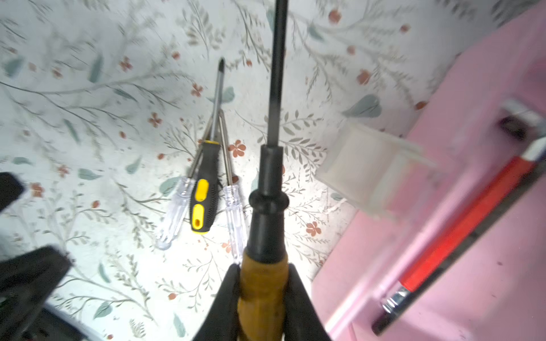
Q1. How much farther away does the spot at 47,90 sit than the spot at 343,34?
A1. 5.0 cm

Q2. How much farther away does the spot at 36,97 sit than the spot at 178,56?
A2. 3.0 cm

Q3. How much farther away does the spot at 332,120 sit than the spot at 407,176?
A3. 5.9 cm

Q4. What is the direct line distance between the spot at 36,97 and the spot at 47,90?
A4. 1.9 cm

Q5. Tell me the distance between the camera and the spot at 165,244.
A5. 21.3 cm

